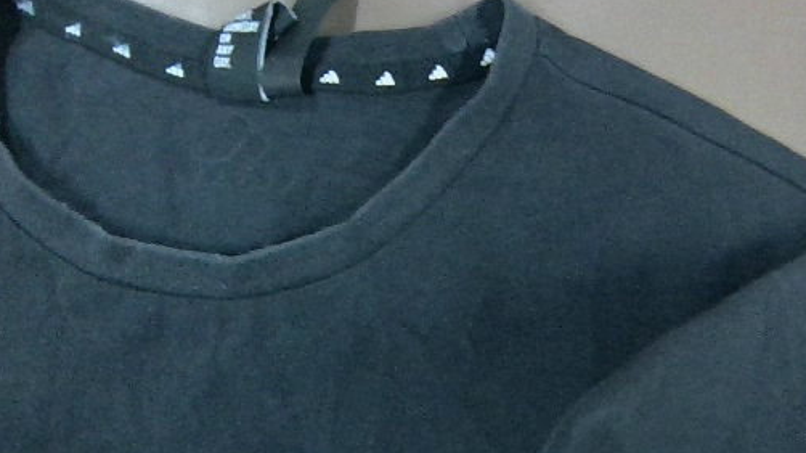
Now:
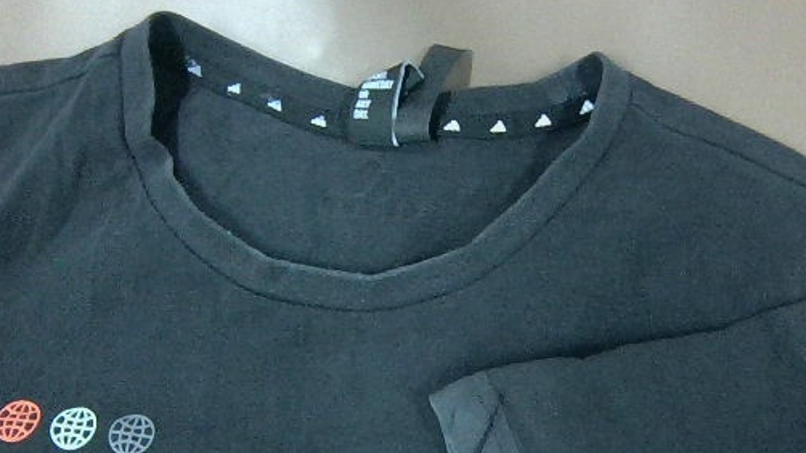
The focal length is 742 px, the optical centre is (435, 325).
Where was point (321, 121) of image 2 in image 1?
[179, 70]
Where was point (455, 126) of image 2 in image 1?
[333, 77]
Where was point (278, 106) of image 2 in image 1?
[126, 52]
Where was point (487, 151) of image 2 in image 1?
[372, 108]
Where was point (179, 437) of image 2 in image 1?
[7, 451]
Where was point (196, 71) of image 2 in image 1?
[28, 8]
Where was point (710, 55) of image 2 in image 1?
out of view
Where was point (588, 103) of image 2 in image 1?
[490, 52]
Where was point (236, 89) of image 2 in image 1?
[76, 30]
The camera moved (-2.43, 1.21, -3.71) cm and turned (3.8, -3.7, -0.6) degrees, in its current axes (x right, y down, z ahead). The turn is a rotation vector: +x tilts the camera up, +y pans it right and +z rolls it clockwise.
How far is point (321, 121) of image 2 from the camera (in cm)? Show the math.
Same point in image 1: (179, 70)
Lens distortion: small
Corrected for the turn = (179, 70) rotated by (-3.8, 3.7, 0.6) degrees = (238, 126)
Disparity in x = 238 - 321 = -83 px
Pixels from centre = 238 - 435 = -197 px
Depth = (focal length * move right - pixels from centre * move ahead) / disparity = (742 * (-2.43) - (-197) * (-3.71)) / (-83) = (-1803.06 - 730.87) / (-83) = -2533.93 / (-83) = 30.5 cm
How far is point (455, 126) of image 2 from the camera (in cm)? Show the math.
Same point in image 1: (333, 77)
Lens distortion: small
Corrected for the turn = (333, 77) rotated by (-3.8, 3.7, 0.6) degrees = (385, 131)
Disparity in x = 385 - 455 = -70 px
Pixels from centre = 385 - 435 = -50 px
Depth = (focal length * move right - pixels from centre * move ahead) / disparity = (742 * (-2.43) - (-50) * (-3.71)) / (-70) = (-1803.06 - 185.5) / (-70) = -1988.56 / (-70) = 28.4 cm
